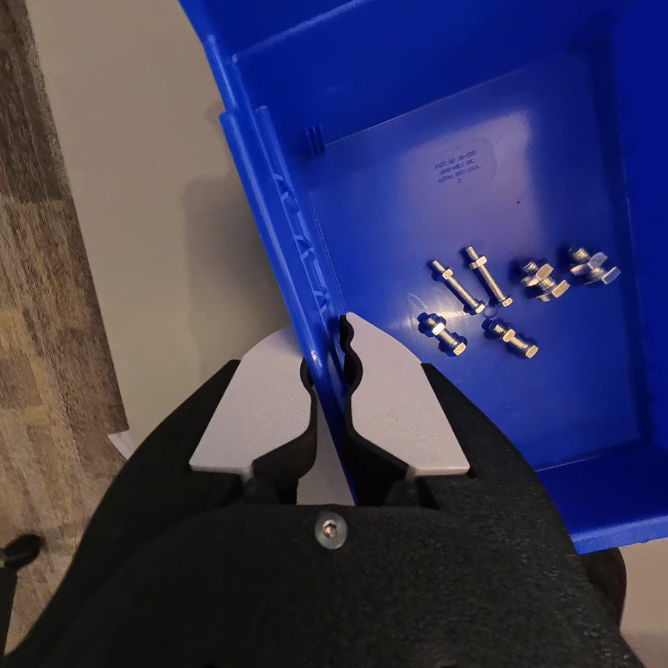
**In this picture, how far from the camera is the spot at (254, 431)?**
7.1 cm

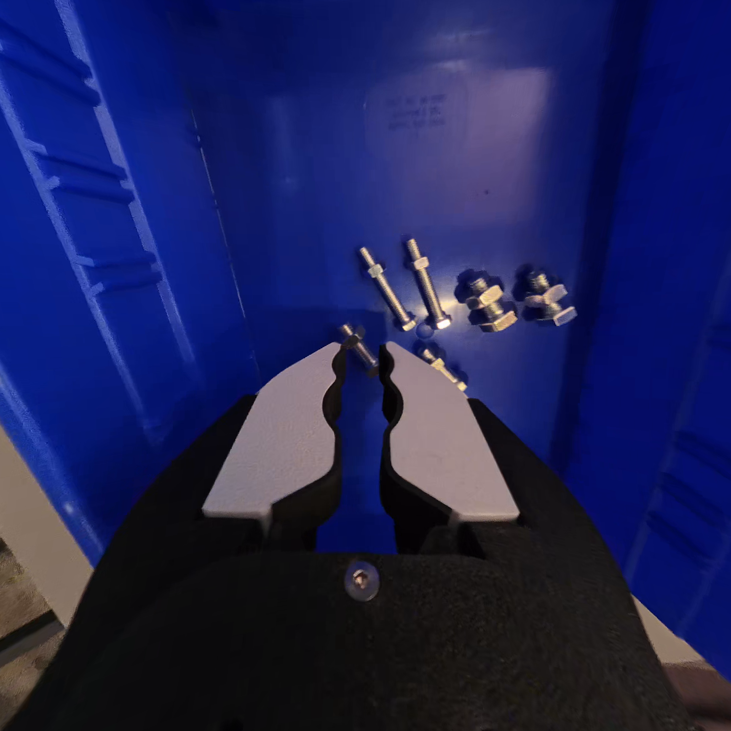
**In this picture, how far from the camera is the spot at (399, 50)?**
11.9 cm

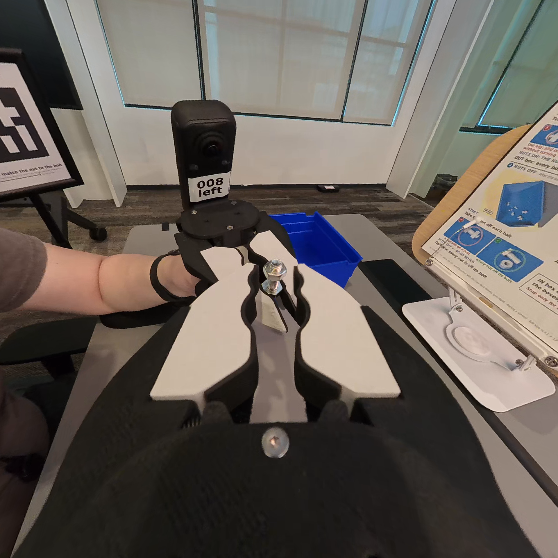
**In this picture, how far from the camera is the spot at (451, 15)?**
234.7 cm

